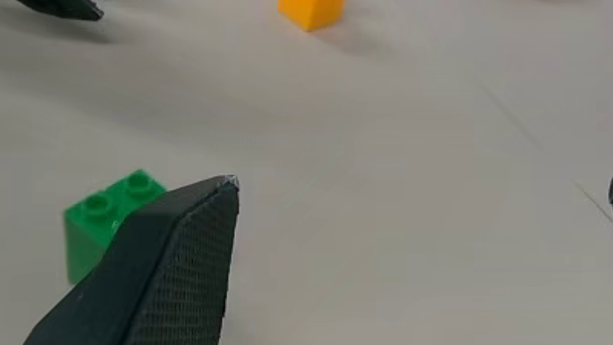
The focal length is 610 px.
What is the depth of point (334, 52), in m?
0.368
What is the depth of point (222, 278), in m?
0.091
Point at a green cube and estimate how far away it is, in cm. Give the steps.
Location: (94, 218)
Opposite edges: (66, 254), (143, 170)
Size in the image = √((143 - 66)² + (254 - 170)²) = 114 px
Physical size ≈ 3.6 cm
Depth = focal length · physical size / size in the image = 610 · 3.6 / 114 = 19.3 cm
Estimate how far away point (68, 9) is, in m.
0.297
